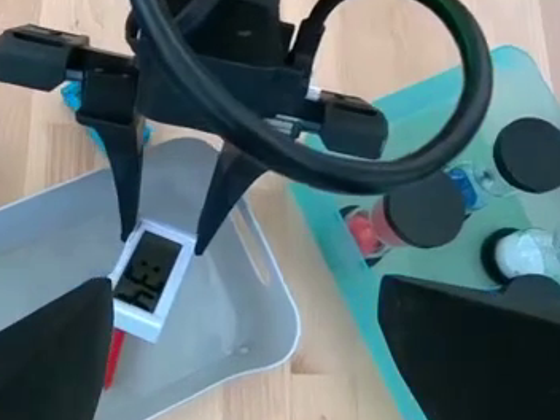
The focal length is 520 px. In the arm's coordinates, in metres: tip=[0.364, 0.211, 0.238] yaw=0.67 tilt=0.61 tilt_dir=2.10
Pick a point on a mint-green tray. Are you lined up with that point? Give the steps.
Mint-green tray: at (403, 105)
Going straight down, the gripper lands at: (184, 328)
Error right in the image ≈ 0.155 m
Error up in the image ≈ 0.158 m
Image right, in the arm's axes = (cos(yaw), sin(yaw)) = (cos(0.67), sin(0.67)) = (0.784, 0.621)
Image up, in the arm's axes = (-sin(yaw), cos(yaw)) = (-0.621, 0.784)
Move = error right · image right + error up · image up = 0.155 · (0.784, 0.621) + 0.158 · (-0.621, 0.784) = (0.023, 0.220) m
Goal = tip + move = (0.364, 0.211) + (0.023, 0.220) = (0.387, 0.431) m
Distance to move = √(0.023² + 0.220²) = 0.221 m
Lined up (within 0.02 m)? 0.221 ≥ 0.02, so no
